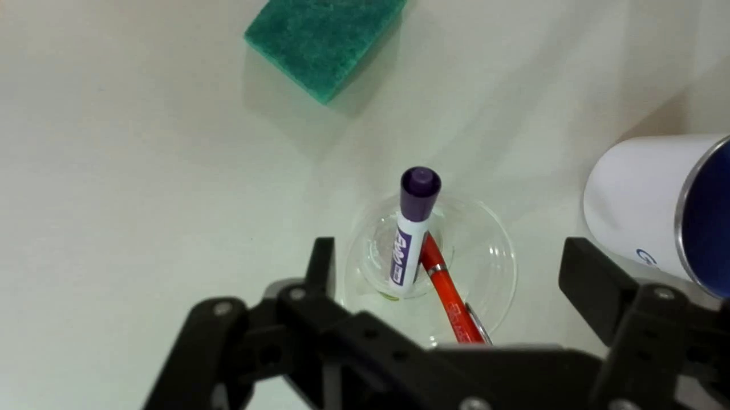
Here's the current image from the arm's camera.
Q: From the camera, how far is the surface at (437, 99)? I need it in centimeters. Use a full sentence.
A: The depth of the surface at (437, 99) is 28.1 centimeters.
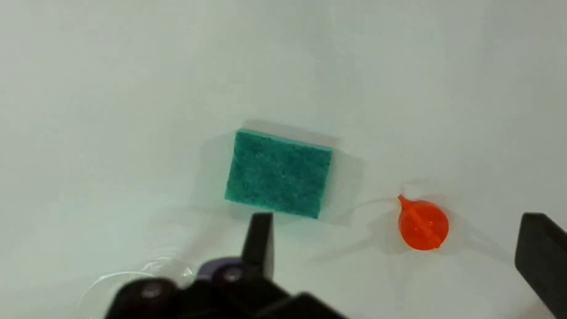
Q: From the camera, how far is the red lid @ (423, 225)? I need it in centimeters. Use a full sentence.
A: The depth of the red lid @ (423, 225) is 38.6 centimeters.
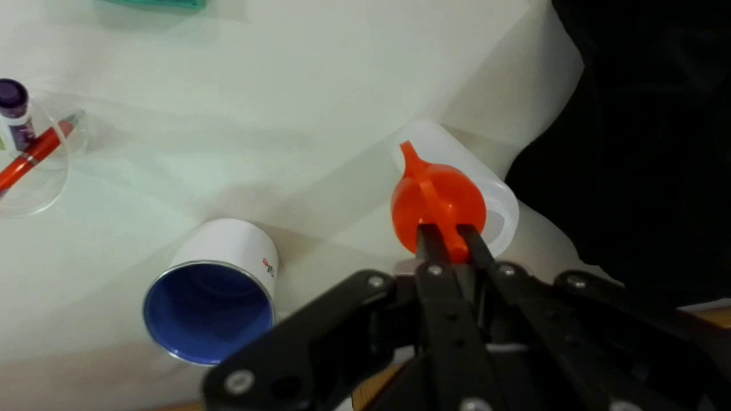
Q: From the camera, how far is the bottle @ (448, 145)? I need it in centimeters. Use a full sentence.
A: The depth of the bottle @ (448, 145) is 29.5 centimeters.
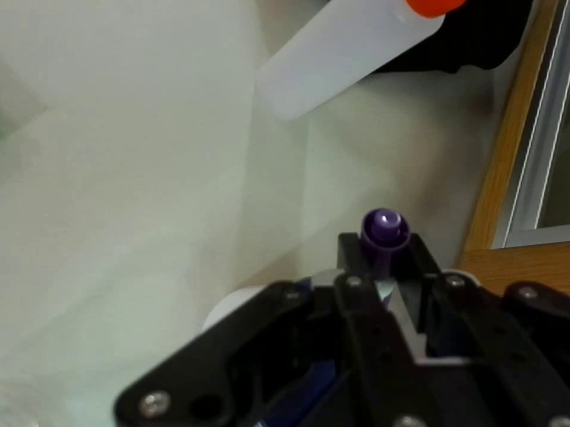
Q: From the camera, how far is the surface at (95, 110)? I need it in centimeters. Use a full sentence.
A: The depth of the surface at (95, 110) is 29.6 centimeters.
